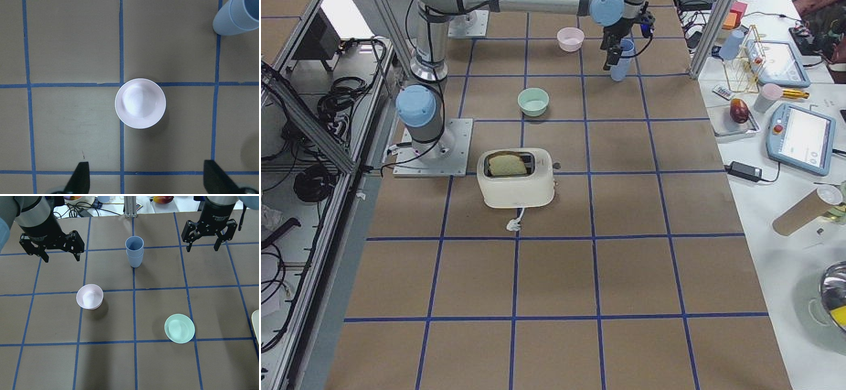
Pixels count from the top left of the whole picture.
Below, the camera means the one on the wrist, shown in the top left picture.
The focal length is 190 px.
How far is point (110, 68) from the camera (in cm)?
47.3
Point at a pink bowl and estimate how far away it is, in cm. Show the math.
Pixel: (140, 103)
Edge pixels: (114, 103), (166, 103)
Apparent span = 166 − 114 = 52 px
True span ≈ 11.9 cm
Depth = focal length × true span ÷ apparent span = 190 × 11.9 ÷ 52 = 43.5 cm
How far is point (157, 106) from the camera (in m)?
0.462
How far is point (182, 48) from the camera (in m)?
0.462
